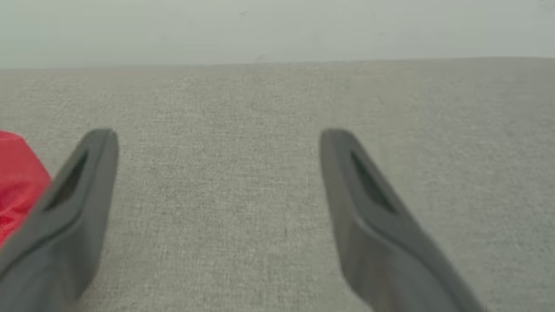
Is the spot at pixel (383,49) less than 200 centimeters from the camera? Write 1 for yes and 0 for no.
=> 1
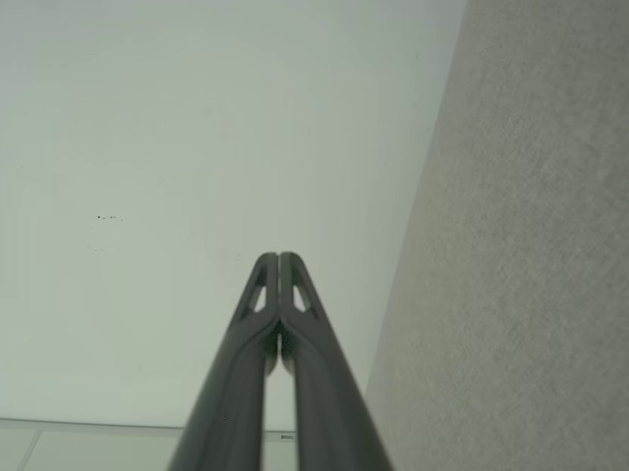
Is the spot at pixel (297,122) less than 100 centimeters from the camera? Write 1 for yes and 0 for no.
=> 1
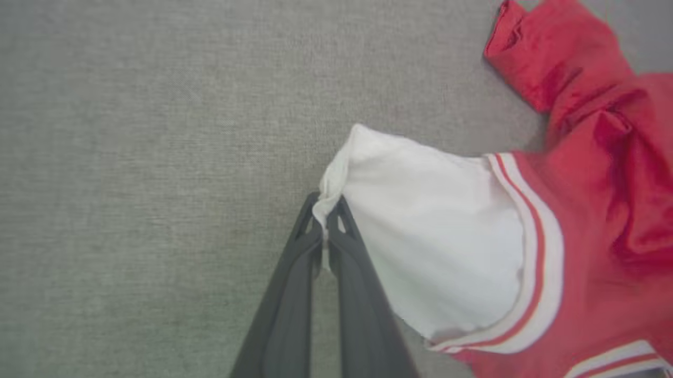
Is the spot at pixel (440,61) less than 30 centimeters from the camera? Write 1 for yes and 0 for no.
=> 1
